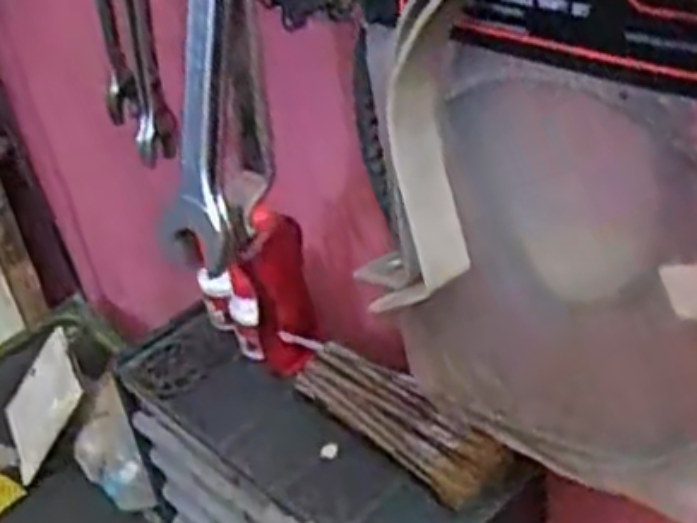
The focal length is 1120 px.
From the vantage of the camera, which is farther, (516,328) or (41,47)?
(41,47)

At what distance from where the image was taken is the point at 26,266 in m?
1.207

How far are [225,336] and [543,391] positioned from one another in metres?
0.325

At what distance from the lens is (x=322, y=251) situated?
80.7 cm

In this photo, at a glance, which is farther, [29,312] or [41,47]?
[29,312]

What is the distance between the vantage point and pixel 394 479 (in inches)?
27.15

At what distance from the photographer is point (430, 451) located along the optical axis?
67.1 cm

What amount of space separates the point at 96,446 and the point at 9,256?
0.292 metres

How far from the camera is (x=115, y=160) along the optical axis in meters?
1.100

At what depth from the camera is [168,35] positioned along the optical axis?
80.4cm

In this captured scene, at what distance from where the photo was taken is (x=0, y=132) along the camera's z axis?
3.592ft

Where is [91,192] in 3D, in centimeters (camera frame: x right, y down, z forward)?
(-25.6, -6.9, 114.0)

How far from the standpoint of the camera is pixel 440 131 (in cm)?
47.5

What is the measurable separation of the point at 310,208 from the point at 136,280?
482 millimetres

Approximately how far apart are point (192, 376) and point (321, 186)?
165 millimetres

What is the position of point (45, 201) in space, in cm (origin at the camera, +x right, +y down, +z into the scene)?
(-30.5, -6.1, 115.6)

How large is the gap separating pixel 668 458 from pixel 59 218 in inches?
31.88

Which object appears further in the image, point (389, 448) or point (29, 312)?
point (29, 312)

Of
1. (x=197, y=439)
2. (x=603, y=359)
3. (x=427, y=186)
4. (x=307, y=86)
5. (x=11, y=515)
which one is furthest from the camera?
(x=11, y=515)

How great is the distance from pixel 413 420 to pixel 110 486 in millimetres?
369

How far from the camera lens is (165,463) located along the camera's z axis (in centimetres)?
82.0

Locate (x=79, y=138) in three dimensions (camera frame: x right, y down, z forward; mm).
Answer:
(-254, -117, 1080)

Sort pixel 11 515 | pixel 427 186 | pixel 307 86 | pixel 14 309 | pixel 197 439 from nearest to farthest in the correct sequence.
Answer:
pixel 427 186 < pixel 307 86 < pixel 197 439 < pixel 11 515 < pixel 14 309
